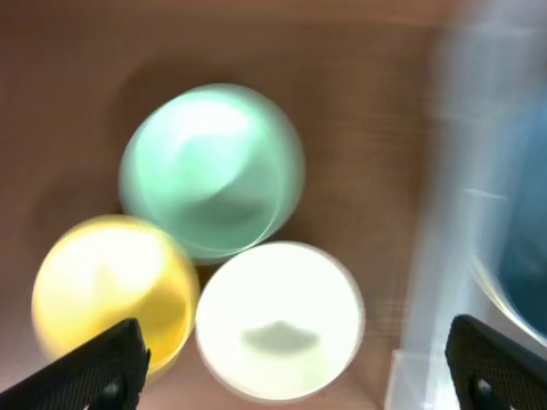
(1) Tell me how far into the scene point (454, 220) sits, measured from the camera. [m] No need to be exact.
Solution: about 0.31 m
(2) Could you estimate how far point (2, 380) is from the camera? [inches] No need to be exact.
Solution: about 14 in
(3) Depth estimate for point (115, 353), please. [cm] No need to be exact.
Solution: about 8 cm
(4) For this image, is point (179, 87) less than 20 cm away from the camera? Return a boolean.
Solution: false
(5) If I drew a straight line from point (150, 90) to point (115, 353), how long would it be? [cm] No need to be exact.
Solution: about 28 cm
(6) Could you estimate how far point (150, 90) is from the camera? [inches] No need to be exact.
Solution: about 13 in
